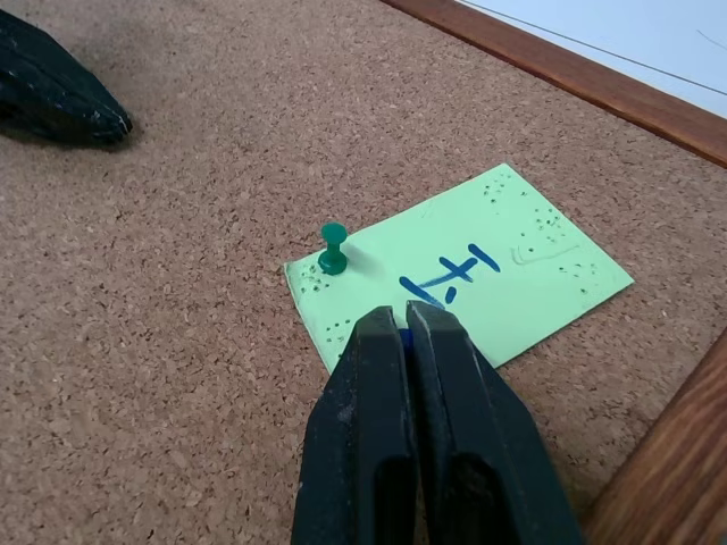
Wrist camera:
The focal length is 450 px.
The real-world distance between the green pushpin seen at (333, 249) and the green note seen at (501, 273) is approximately 45 mm.
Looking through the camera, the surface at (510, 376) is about 104 mm away.
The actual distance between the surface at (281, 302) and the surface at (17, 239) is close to 85 mm.
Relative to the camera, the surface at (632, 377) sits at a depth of 102 mm.
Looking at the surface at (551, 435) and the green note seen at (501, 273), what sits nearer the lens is the surface at (551, 435).
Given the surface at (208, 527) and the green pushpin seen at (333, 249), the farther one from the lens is the green pushpin seen at (333, 249).
